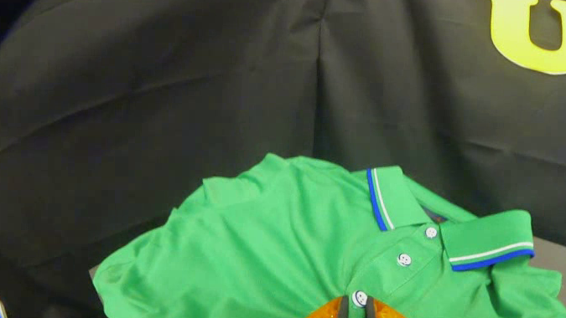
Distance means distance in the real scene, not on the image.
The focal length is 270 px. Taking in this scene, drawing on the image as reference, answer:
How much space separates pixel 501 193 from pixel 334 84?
23.72 inches

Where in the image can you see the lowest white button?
(360, 297)

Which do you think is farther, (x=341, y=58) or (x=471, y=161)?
(x=341, y=58)

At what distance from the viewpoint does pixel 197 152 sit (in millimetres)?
675

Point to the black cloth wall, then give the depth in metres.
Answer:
[172,66], 0.573 metres

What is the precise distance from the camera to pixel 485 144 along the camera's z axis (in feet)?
1.925

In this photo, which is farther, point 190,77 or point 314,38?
point 314,38

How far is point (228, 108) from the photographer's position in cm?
67.7

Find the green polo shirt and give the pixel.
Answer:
(288, 275)

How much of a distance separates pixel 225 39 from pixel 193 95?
172 mm

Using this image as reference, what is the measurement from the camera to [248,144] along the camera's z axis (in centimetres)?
73.7

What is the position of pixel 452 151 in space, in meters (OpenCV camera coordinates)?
(0.462, -0.035, 0.657)

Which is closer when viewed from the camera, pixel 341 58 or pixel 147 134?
pixel 147 134

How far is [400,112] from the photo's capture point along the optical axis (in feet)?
2.325

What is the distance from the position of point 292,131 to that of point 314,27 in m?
0.358

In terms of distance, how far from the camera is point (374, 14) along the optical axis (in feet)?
2.098

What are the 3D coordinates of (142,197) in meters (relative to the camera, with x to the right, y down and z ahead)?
(-0.369, 0.093, 0.638)

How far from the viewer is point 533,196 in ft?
1.663

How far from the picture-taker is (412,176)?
2.464 feet

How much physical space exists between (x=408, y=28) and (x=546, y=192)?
64.7 cm
